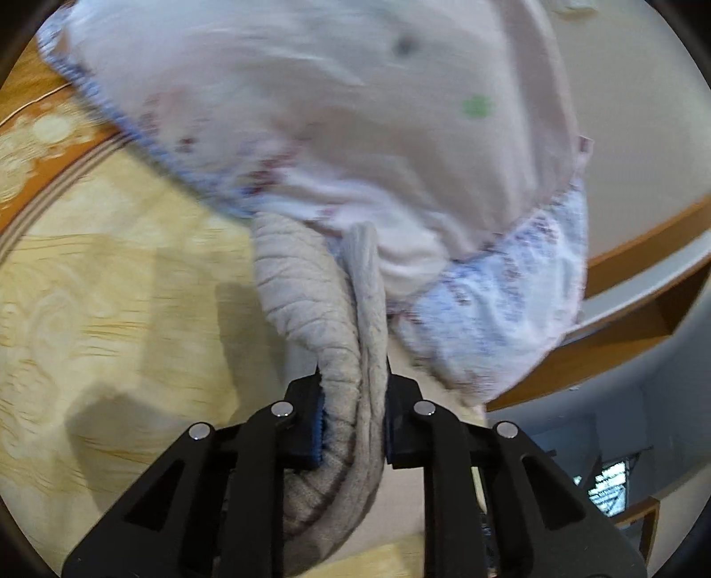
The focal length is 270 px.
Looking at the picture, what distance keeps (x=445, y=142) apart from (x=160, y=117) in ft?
0.66

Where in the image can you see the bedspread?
(111, 311)

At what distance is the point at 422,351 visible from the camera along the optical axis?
34.6 cm

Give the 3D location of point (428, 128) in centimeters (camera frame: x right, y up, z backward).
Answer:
(5.0, 10.9, -15.6)

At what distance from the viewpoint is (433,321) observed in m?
0.33

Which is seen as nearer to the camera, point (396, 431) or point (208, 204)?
point (396, 431)

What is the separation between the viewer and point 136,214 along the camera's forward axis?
0.433 ft

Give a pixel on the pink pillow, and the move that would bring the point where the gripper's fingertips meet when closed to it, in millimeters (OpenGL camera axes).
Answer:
(356,111), offset (2, 144, -11)

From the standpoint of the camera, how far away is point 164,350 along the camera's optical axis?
0.12m

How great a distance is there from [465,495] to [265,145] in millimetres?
194

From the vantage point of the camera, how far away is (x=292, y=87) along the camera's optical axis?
12.1cm

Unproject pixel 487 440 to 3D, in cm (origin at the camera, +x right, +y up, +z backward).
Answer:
(4.2, -4.7, -6.9)

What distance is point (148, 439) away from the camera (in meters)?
0.10

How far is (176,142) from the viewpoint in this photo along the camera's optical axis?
0.454 feet

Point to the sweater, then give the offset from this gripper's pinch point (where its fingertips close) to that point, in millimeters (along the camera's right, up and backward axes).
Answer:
[351, 356], offset (-1, 10, 30)

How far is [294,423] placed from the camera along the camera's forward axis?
7.6cm

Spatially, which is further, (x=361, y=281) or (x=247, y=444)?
(x=361, y=281)

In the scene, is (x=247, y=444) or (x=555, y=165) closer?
(x=247, y=444)

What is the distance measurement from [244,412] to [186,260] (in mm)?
107

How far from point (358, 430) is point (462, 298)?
0.28 m
